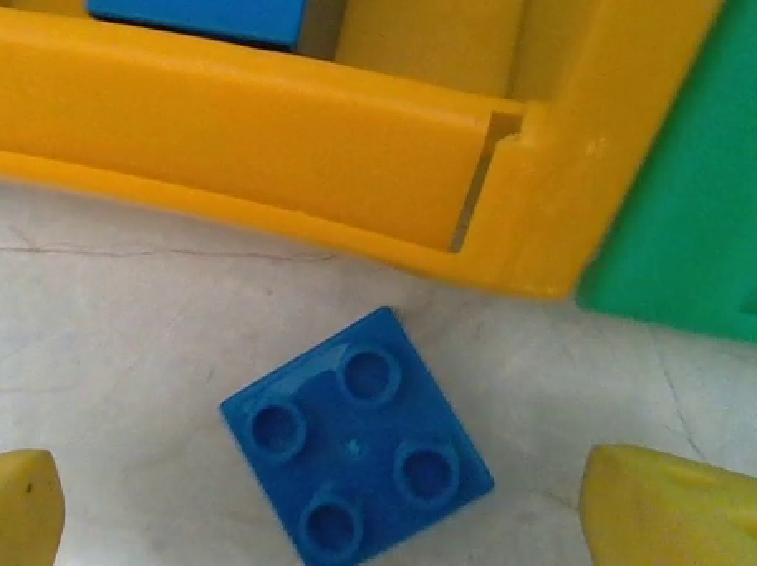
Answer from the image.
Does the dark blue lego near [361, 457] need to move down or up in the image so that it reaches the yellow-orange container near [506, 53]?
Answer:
up
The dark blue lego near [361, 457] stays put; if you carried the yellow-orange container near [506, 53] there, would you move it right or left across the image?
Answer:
left
